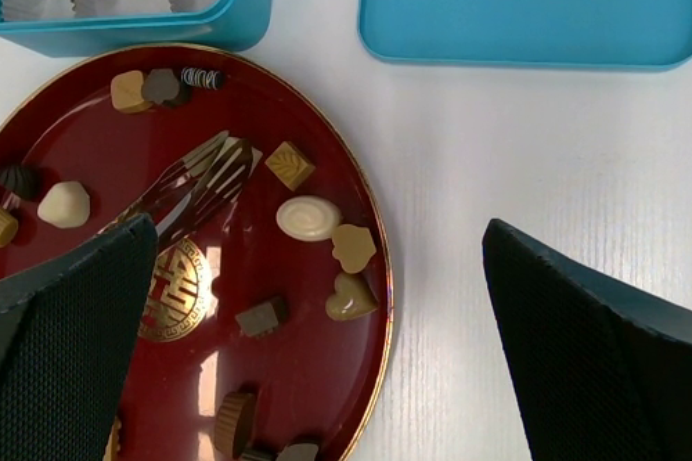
Turning the picture 90 degrees anticlockwise into portrait, which half would hold the gold emblem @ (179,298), the top or bottom? bottom
From the camera's view, if a tape measure were pulled out from the gripper to reach the gold emblem, which way would it extend, left or right? left
Which way should the wrist camera pan, right or left, to push the teal box @ (234,22) out of the image soonest? right
